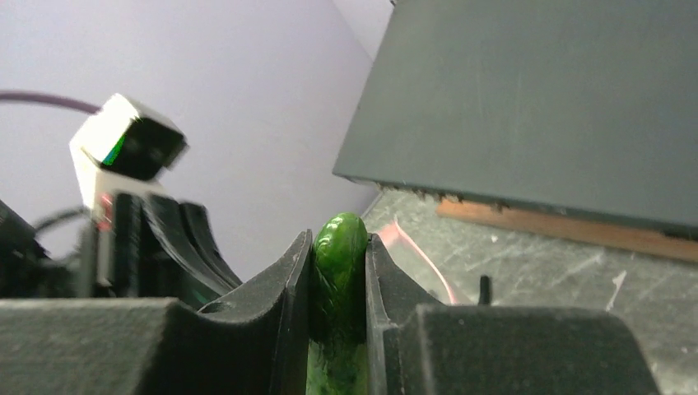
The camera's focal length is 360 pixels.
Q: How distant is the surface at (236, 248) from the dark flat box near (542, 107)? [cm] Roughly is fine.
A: about 62 cm
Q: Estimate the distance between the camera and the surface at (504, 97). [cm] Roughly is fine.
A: about 33 cm
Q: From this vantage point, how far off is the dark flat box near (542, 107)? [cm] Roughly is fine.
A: about 29 cm
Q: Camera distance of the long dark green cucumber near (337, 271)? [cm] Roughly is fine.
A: about 12 cm
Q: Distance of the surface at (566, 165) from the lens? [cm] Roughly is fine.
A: about 26 cm
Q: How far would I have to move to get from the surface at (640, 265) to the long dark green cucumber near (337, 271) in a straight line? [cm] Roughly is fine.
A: about 46 cm
